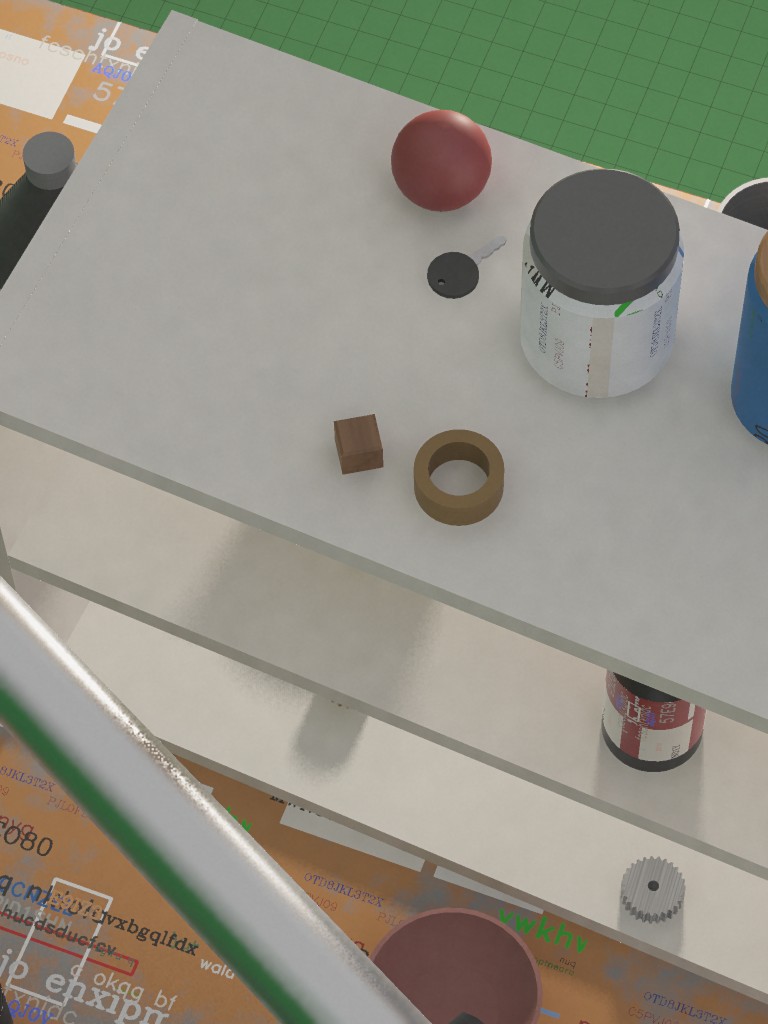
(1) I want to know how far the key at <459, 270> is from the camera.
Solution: 177 cm
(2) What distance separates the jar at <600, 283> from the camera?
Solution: 164 cm
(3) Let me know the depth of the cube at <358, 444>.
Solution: 170 cm
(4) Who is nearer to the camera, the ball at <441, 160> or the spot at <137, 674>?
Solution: The ball at <441, 160>
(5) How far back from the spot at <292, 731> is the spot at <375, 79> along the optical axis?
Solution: 117 cm
